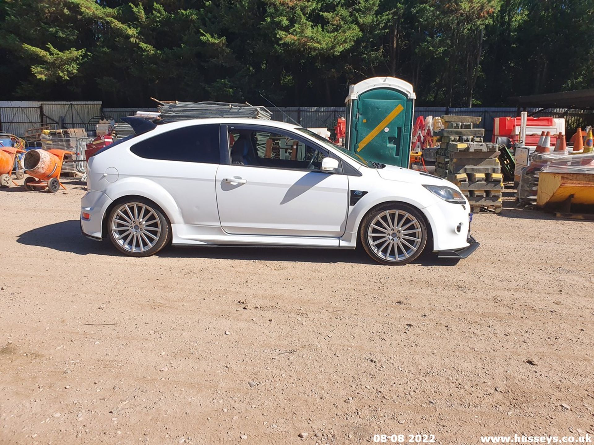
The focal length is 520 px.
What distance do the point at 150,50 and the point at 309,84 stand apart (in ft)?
35.4

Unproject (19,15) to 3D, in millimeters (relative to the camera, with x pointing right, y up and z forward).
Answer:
(-17354, 12931, 32375)

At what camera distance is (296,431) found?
2945 millimetres

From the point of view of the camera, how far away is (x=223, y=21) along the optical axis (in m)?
30.1

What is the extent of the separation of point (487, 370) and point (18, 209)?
8.97 metres

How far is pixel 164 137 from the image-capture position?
6281 millimetres

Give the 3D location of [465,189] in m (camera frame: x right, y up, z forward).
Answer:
(3.21, 0.62, 9.88)

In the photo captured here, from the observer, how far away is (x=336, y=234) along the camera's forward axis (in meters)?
6.09

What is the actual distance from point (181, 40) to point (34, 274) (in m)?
29.5

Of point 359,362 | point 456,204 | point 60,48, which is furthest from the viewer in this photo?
point 60,48

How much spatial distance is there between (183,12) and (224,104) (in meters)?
21.1

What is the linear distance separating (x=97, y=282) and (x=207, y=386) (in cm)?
250

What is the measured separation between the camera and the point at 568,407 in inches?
125

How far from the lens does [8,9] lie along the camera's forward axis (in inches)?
1270

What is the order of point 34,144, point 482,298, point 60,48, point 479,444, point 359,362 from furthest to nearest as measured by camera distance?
point 60,48 → point 34,144 → point 482,298 → point 359,362 → point 479,444

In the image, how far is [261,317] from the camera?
4512mm

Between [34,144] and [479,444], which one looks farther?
[34,144]

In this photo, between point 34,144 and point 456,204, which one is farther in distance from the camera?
point 34,144

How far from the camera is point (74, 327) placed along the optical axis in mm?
4254

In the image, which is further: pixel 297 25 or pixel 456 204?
pixel 297 25

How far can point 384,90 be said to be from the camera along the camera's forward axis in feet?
35.3

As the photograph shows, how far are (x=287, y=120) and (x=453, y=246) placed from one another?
2464cm

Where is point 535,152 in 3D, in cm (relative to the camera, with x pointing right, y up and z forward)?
(497, 146, 1079)
